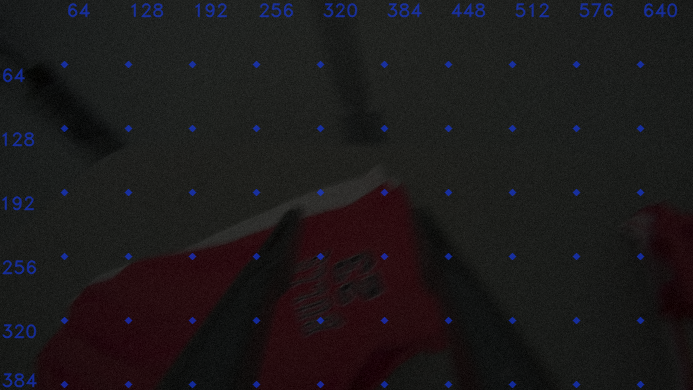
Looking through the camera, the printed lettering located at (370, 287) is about 191 mm away.
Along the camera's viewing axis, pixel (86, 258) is 312 mm out.
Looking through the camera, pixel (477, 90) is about 530 mm away.
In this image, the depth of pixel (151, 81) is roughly 781 mm.
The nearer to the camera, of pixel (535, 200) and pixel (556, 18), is pixel (535, 200).
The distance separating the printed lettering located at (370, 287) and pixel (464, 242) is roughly 86 mm.
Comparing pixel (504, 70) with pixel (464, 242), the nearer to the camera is pixel (464, 242).
